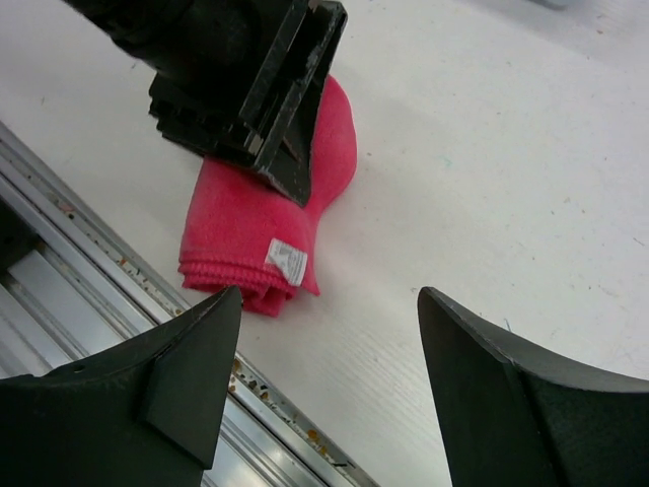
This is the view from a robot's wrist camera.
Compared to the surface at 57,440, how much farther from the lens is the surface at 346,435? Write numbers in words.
Eight inches.

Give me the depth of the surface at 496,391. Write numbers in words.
Three inches.

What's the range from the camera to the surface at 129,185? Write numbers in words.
Twelve inches.

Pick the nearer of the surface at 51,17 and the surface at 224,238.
The surface at 224,238.

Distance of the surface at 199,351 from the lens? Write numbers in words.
Four inches.

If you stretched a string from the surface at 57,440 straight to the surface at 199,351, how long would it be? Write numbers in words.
Two inches.

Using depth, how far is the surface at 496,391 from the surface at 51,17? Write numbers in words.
Twenty inches.

